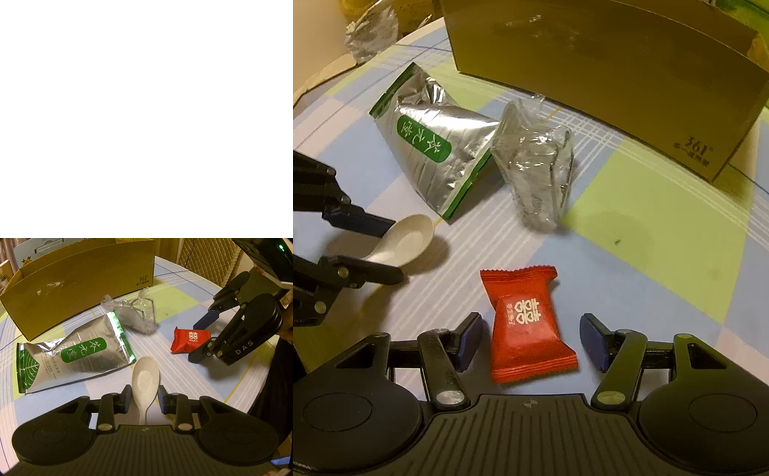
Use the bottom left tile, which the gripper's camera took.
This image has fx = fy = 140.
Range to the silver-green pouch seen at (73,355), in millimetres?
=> 160 millimetres.
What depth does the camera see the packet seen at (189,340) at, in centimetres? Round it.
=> 20 centimetres.
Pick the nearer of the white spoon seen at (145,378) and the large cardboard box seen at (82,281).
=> The white spoon.
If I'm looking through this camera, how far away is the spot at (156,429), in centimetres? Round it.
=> 6 centimetres.
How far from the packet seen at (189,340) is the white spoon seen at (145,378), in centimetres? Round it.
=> 9 centimetres.
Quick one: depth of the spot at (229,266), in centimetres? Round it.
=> 58 centimetres.
